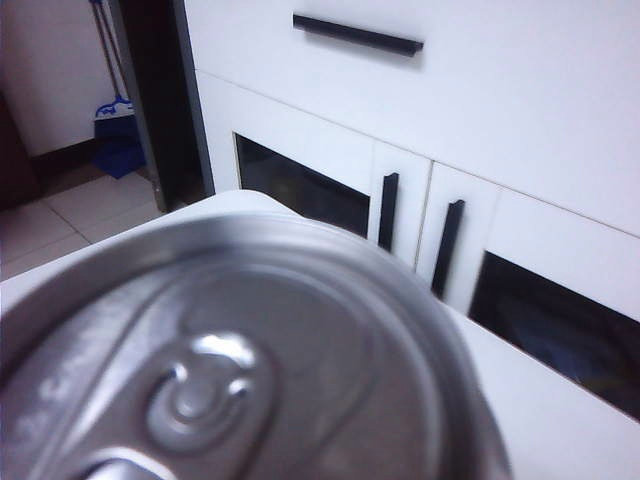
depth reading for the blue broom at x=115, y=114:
226.9 centimetres.
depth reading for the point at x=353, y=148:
50.3 centimetres.
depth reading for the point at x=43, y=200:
208.8 centimetres.
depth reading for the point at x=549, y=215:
37.8 centimetres.
